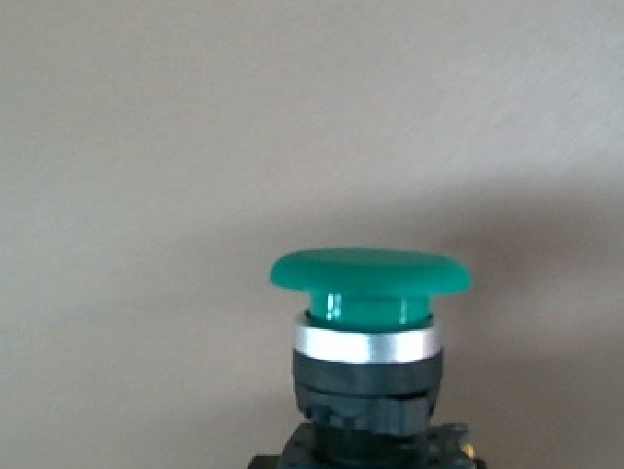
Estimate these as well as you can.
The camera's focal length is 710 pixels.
Give the 3D distance separating the spot at pixel (615, 109) and the green-capped button at (370, 282). Give it in cm. Digits only.
13.2
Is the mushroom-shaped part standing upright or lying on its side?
Standing upright
The green-capped button at (370, 282) is how far from the camera in cm? Digits only.
13.1
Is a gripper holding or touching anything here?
No, no gripper is visible
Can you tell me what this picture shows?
A green mushroom-head push button with a silver ring and a black base stands in front of a plain greyish-beige surface with a soft shadow on it.
